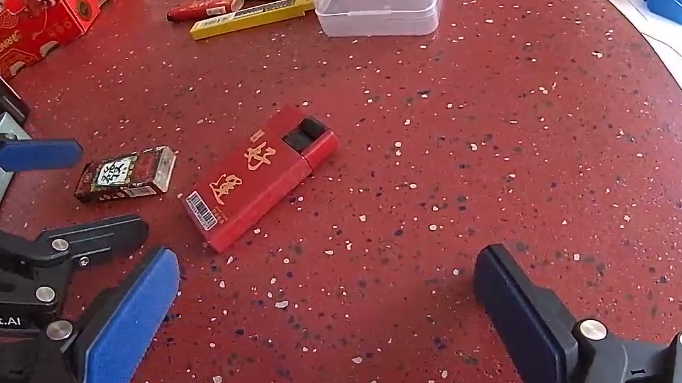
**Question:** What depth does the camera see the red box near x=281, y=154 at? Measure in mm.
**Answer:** It's 158 mm away.

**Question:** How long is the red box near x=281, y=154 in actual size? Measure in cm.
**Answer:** 6.7 cm, roughly.

